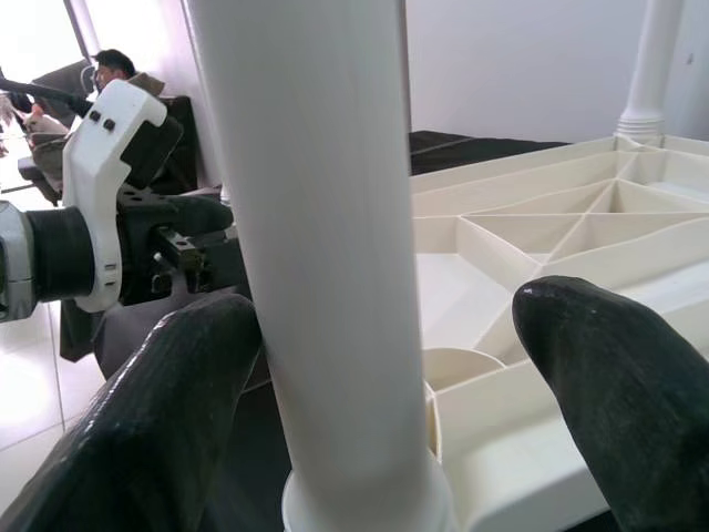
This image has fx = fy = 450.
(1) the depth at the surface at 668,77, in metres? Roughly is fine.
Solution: 0.45
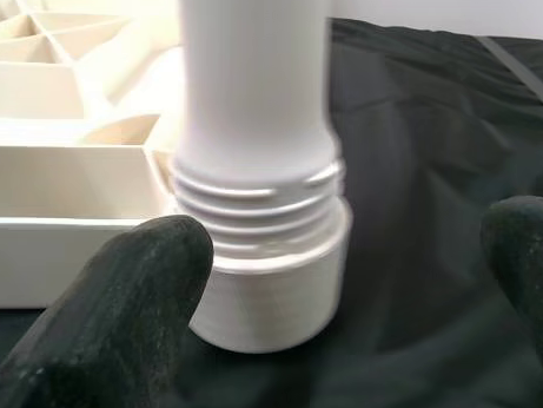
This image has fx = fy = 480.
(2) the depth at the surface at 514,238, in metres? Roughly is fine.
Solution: 0.08
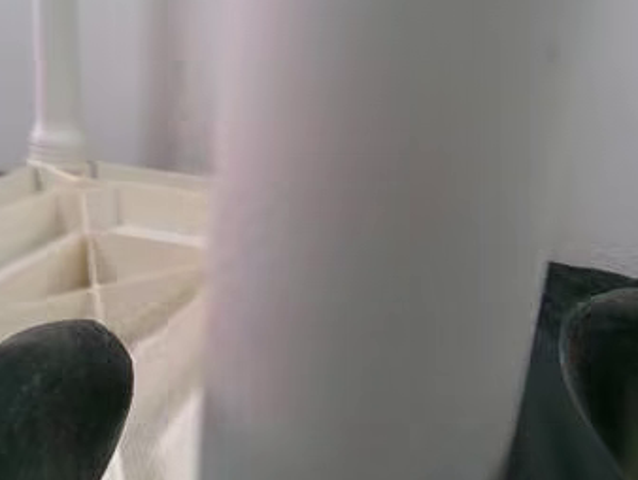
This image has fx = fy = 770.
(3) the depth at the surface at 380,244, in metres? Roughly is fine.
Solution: 0.07
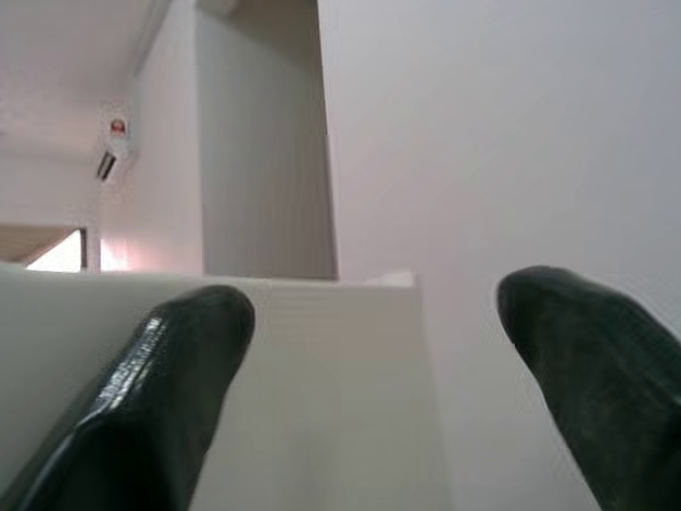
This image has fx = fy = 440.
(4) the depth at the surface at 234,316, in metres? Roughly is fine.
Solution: 0.09
